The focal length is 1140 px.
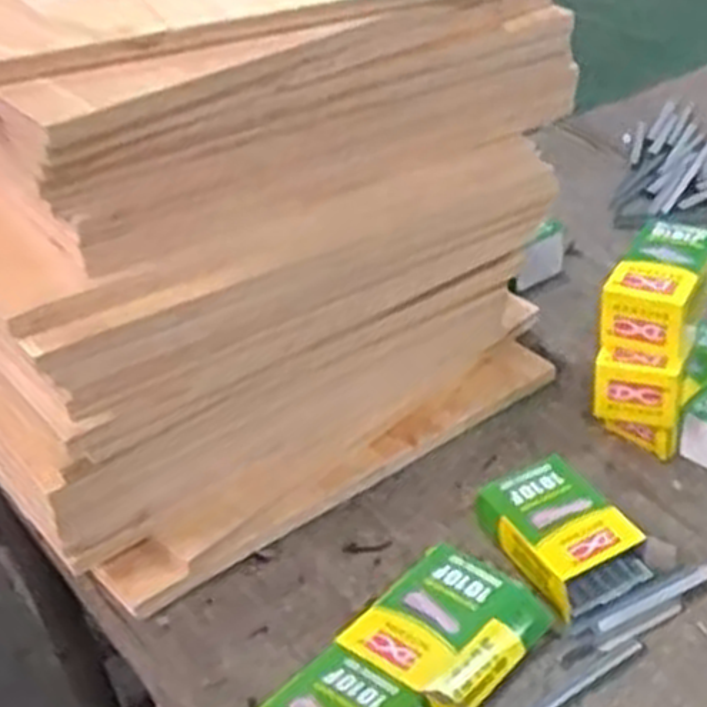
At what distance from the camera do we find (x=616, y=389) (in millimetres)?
853

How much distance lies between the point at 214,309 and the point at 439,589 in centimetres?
23.7

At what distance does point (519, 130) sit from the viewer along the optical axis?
854 millimetres

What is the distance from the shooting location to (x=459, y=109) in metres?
0.820

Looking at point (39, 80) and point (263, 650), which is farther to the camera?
point (263, 650)

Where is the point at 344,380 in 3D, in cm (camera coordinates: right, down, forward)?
(-0.5, 2.1, 88.8)

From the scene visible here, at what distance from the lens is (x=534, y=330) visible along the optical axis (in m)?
1.026

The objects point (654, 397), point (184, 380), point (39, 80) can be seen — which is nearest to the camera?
point (39, 80)

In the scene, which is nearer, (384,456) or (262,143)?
(262,143)

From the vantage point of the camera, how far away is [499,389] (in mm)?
969

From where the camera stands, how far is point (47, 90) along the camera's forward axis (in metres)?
0.680

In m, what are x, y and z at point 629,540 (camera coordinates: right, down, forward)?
(0.193, 0.132, 0.783)

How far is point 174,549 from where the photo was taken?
82.6 centimetres

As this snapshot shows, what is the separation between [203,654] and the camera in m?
0.791

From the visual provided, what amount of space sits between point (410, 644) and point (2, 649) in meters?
0.860

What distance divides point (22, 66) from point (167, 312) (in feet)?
0.526

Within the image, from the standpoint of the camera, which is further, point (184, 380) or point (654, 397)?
point (654, 397)

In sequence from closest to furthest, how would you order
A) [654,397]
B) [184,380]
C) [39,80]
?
[39,80] < [184,380] < [654,397]

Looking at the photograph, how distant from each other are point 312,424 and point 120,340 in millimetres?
212

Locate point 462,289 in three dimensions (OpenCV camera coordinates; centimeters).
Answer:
(8.7, -5.1, 90.7)

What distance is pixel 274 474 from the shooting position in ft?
2.888

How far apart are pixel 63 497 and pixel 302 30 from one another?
0.335m

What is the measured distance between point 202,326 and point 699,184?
70.0 cm
